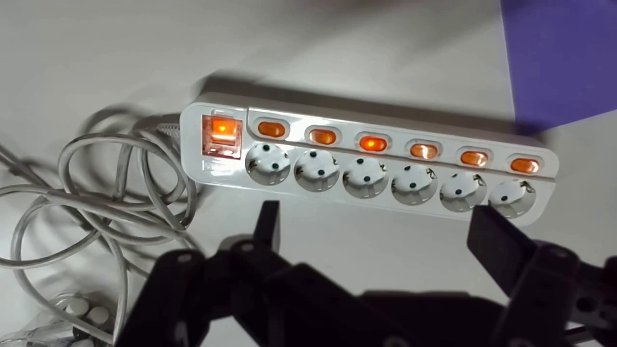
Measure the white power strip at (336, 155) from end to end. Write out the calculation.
Physical size: about 31.3 cm
Edge pixels: (181, 133), (554, 186)
Apparent size = sqrt((554 - 181)^2 + (186 - 133)^2) = 377 px
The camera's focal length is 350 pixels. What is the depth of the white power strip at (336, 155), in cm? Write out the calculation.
Depth = focal length * physical size / apparent size = 350 * 31.3 / 377 = 29.1 cm
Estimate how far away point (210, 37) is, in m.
0.295
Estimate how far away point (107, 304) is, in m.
0.433
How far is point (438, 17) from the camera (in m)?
0.281
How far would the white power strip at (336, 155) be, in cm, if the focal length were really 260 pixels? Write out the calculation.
Depth = focal length * physical size / apparent size = 260 * 31.3 / 377 = 21.6 cm
